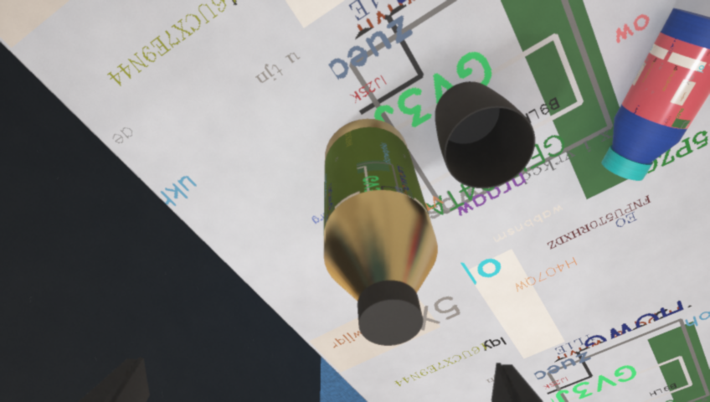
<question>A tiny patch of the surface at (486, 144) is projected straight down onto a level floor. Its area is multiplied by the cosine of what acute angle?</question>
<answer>83°.</answer>
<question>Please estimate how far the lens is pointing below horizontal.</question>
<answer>58°.</answer>
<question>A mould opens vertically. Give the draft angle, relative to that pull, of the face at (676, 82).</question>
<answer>55°.</answer>
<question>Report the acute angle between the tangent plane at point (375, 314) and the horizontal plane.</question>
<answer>0°.</answer>
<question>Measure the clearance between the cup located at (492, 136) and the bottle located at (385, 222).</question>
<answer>20 mm.</answer>
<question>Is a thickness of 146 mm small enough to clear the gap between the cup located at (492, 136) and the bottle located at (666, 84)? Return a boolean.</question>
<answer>False</answer>
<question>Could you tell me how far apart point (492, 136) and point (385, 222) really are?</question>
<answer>143 mm.</answer>
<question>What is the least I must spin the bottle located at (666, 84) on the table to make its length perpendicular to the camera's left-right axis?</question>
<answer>17°.</answer>
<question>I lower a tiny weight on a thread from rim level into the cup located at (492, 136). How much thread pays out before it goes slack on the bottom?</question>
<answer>55 mm.</answer>
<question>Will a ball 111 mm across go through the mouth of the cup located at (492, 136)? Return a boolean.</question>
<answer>False</answer>
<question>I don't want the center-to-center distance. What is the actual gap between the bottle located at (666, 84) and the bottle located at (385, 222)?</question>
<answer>140 mm.</answer>
